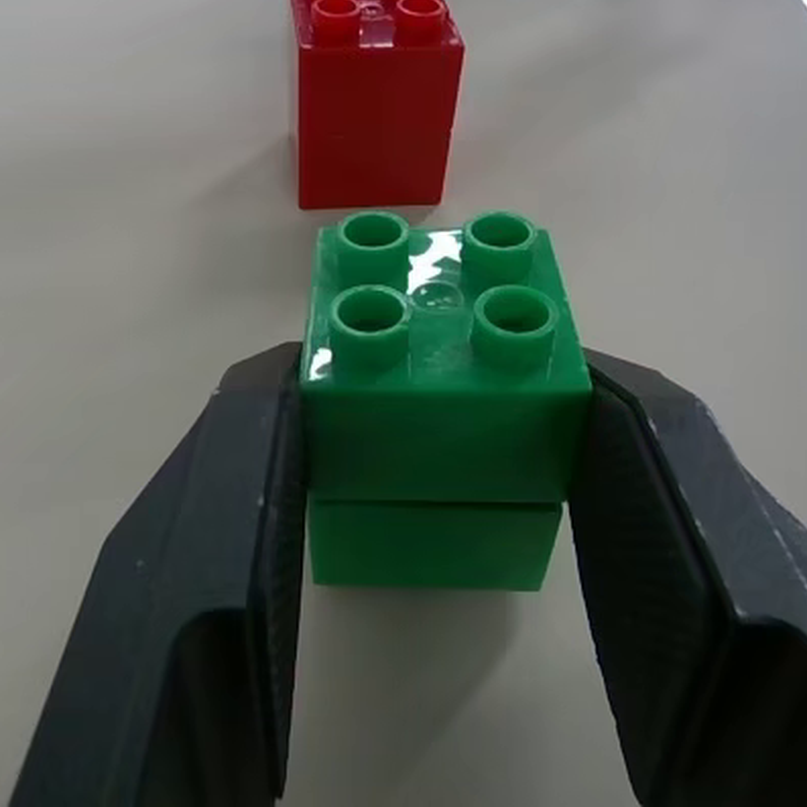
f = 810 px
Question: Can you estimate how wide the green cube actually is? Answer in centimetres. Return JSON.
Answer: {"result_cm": 3.1}

